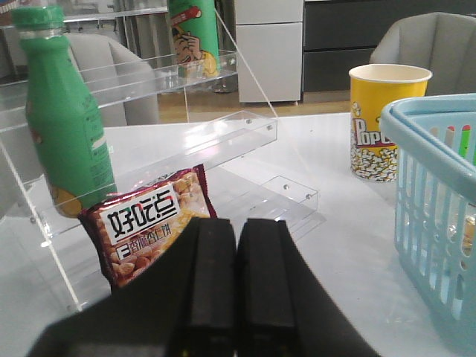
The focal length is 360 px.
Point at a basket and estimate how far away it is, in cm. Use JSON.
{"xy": [445, 167], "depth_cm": 27.8}
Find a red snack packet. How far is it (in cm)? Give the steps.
Position in the image: (131, 227)
Edge pixels: (96, 250), (210, 202)
Size in the image = sqrt((210 - 96)^2 + (250 - 202)^2) = 124 px
Physical size ≈ 13.2 cm
Depth = focal length * physical size / size in the image = 360 * 13.2 / 124 = 38.3 cm
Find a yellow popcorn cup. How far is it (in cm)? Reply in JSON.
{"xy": [377, 85], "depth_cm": 53.8}
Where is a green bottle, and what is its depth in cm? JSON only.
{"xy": [63, 114], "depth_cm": 33.6}
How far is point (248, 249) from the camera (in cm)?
9.7
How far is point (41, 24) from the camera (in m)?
0.308
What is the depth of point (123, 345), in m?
0.061
